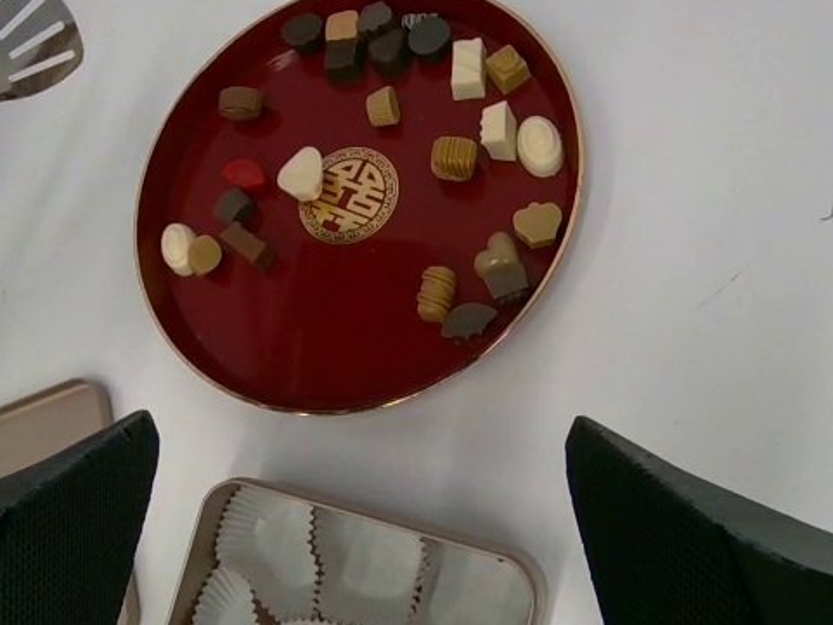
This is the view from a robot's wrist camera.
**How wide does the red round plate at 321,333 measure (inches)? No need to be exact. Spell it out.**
Twelve inches

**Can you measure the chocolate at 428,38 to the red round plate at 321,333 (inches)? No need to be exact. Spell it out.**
Eight inches

